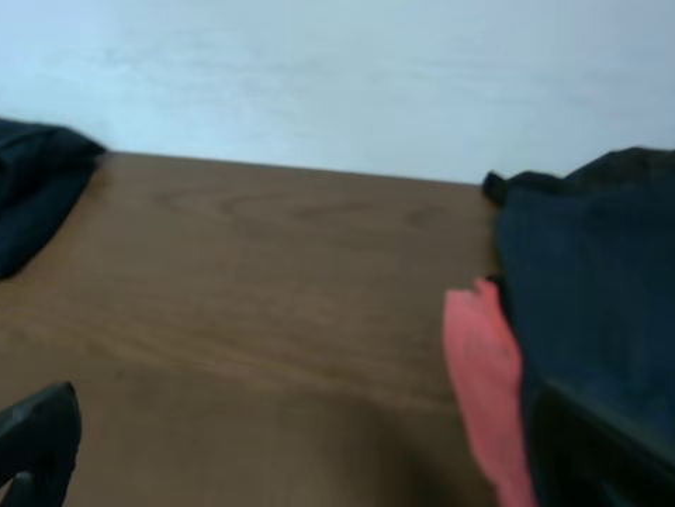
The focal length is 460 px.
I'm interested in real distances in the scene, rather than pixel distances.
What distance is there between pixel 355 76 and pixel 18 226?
0.433 meters

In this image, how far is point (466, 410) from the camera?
14.90 inches

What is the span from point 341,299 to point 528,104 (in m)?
0.314

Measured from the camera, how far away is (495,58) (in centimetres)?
51.2

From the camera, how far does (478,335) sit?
42.3 centimetres

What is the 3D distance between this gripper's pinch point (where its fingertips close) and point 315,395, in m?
0.305

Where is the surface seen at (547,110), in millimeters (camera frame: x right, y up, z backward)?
(240, 164, -540)

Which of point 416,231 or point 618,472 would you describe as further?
point 416,231

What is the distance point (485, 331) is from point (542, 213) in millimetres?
186

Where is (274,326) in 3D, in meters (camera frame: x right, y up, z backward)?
(-0.061, -0.070, -0.439)

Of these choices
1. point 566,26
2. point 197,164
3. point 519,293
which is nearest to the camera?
point 519,293

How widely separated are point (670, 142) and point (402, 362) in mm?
409

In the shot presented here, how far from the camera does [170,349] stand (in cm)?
41.4

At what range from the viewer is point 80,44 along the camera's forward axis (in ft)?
1.877

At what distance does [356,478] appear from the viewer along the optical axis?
0.338 m

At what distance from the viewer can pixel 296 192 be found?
0.603 m

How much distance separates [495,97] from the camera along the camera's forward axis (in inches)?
21.24

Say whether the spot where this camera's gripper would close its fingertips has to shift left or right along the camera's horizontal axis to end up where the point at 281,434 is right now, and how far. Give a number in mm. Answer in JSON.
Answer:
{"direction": "left", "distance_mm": 37}

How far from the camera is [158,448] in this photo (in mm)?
347

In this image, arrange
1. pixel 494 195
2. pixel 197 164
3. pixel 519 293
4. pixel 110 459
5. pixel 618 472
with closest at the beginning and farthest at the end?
pixel 618 472, pixel 110 459, pixel 519 293, pixel 494 195, pixel 197 164

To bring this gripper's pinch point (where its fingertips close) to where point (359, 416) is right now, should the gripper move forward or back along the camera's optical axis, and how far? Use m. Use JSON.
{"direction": "forward", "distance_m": 0.280}

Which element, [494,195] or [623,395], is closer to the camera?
[623,395]

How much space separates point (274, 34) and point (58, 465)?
53.5cm

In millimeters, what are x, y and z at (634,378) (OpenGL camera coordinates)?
(222, -93, -359)

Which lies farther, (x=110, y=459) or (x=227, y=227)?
(x=227, y=227)

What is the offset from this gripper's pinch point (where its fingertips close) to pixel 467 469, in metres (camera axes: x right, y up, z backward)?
(0.104, -0.126, -0.251)

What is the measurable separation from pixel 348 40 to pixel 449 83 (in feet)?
0.417
